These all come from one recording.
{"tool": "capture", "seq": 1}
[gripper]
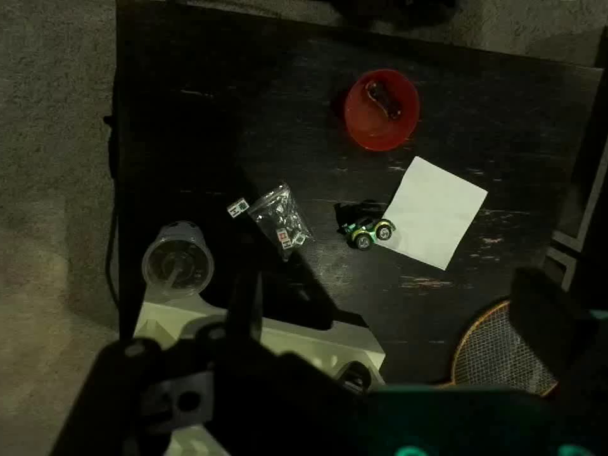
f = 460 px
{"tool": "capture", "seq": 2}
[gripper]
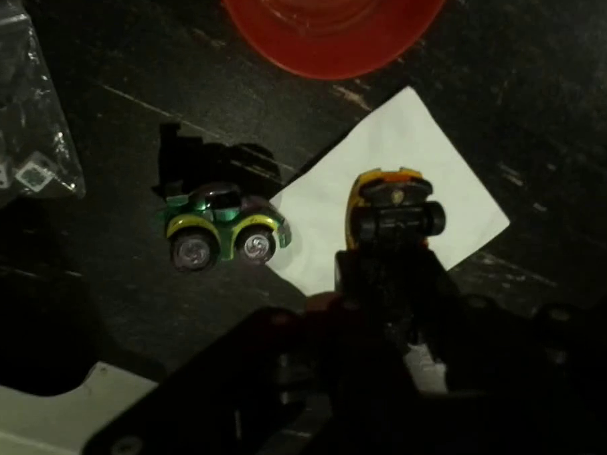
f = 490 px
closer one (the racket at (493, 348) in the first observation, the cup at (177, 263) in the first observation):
cup
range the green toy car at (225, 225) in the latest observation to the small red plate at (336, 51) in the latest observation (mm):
125
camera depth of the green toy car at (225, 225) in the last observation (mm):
309
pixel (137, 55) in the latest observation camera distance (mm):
285
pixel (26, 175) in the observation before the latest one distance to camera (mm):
1145
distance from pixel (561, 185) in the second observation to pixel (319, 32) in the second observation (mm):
237
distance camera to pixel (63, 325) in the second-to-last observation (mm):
1289
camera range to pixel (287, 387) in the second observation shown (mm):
120
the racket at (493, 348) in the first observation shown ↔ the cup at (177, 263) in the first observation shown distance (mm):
648
